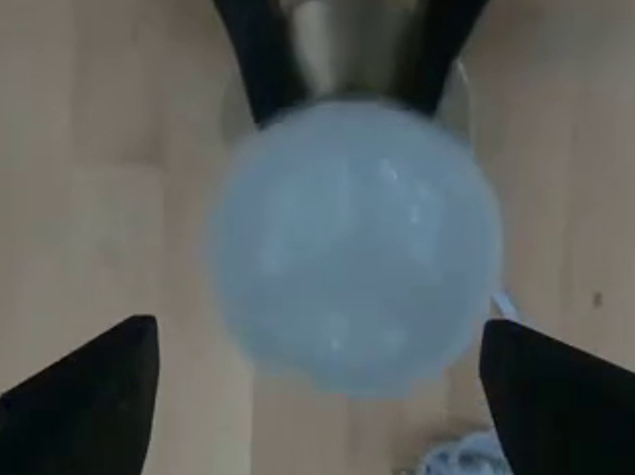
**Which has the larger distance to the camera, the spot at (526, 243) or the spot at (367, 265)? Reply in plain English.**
Of the spot at (526, 243) and the spot at (367, 265), the one farther from the camera is the spot at (526, 243).

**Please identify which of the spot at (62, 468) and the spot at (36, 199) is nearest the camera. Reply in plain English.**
Of the spot at (62, 468) and the spot at (36, 199), the camera is closer to the spot at (62, 468).

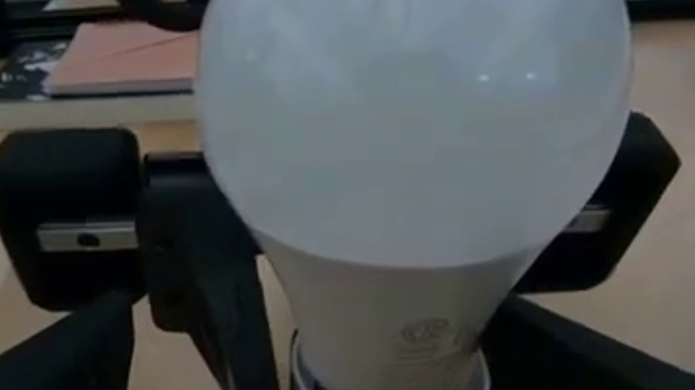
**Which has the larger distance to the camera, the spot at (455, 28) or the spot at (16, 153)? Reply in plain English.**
Of the spot at (455, 28) and the spot at (16, 153), the one farther from the camera is the spot at (16, 153).

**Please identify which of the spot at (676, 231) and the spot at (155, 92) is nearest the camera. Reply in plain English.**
Of the spot at (676, 231) and the spot at (155, 92), the camera is closer to the spot at (676, 231).

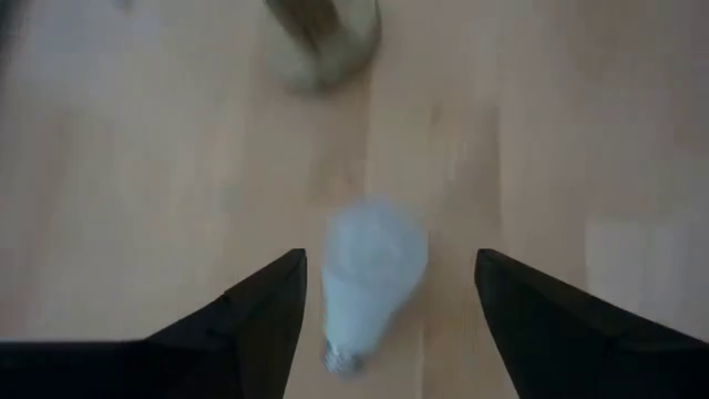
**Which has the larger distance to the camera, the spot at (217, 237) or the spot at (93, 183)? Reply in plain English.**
Of the spot at (217, 237) and the spot at (93, 183), the one farther from the camera is the spot at (93, 183).

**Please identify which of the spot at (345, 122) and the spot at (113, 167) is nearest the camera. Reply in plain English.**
Of the spot at (345, 122) and the spot at (113, 167), the camera is closer to the spot at (345, 122).

